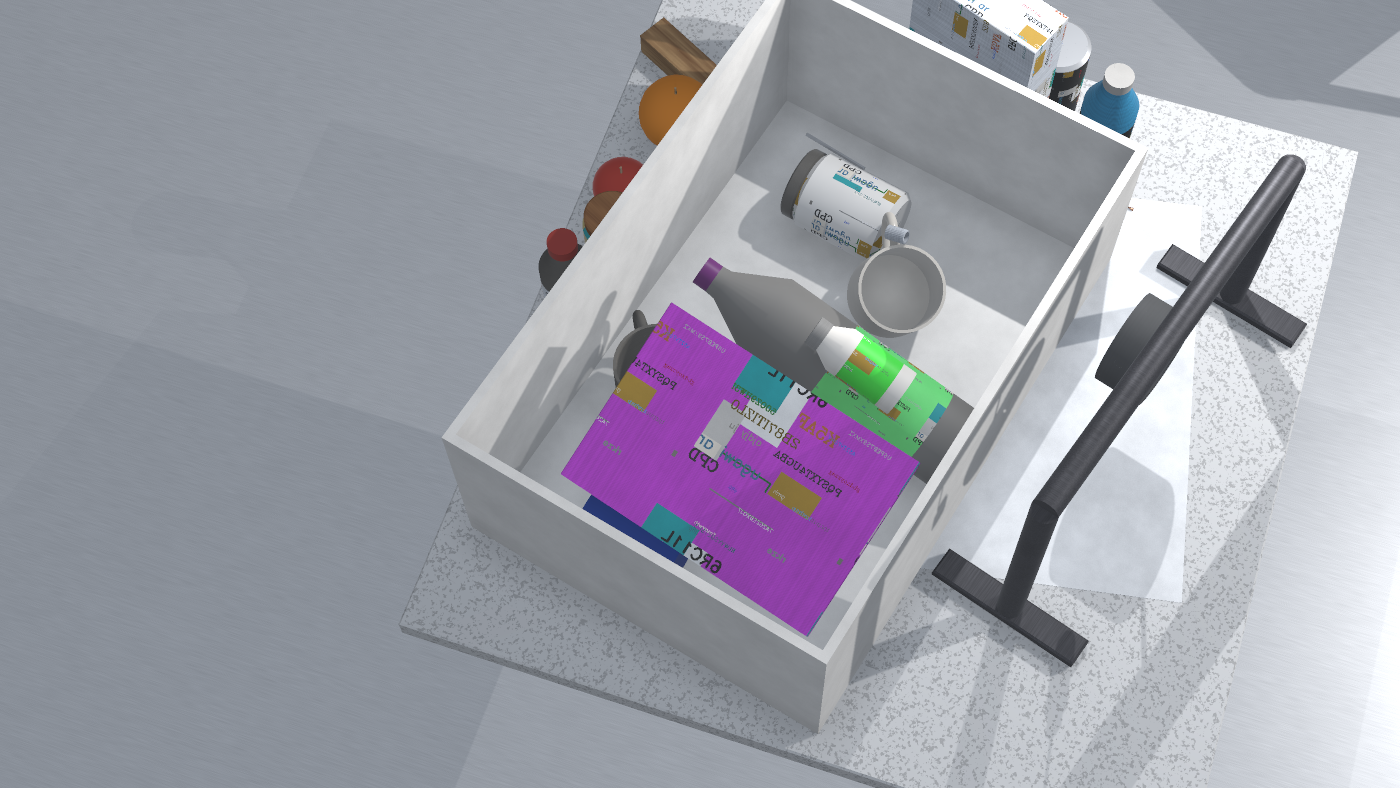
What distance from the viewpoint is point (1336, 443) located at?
2700 millimetres

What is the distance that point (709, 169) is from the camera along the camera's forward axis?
2077 millimetres

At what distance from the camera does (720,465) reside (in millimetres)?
1868

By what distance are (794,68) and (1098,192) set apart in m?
0.36

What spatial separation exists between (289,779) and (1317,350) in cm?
148.6

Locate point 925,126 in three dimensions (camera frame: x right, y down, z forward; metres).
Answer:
(0.234, -0.277, 2.086)

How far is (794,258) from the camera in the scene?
2.12 meters

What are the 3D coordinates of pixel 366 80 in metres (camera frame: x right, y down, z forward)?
(-0.493, -0.464, 2.976)

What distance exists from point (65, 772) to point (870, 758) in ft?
3.84

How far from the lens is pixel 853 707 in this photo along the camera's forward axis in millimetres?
1915

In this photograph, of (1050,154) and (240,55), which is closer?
(1050,154)

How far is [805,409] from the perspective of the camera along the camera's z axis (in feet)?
6.11

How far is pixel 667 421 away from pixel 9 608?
3.900 feet

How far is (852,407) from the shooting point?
1.94 m

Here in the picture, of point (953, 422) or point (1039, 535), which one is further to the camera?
point (953, 422)

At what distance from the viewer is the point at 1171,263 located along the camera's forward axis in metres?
2.10
